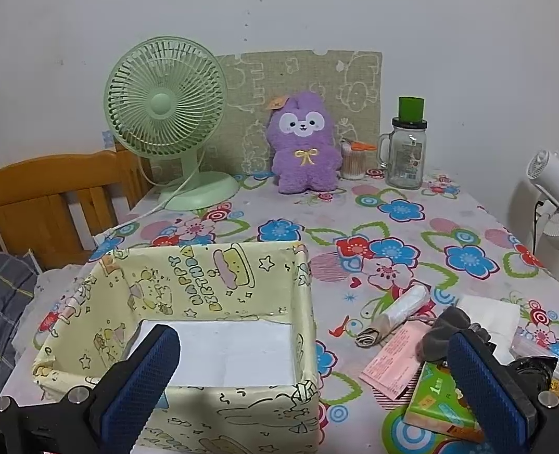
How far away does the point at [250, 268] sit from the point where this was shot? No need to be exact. 293 mm
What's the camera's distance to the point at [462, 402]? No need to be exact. 193 mm
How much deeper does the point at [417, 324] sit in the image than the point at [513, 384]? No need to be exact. 238 mm
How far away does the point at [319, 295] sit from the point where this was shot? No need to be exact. 370 mm
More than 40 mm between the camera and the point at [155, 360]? yes
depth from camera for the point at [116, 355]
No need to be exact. 266 mm
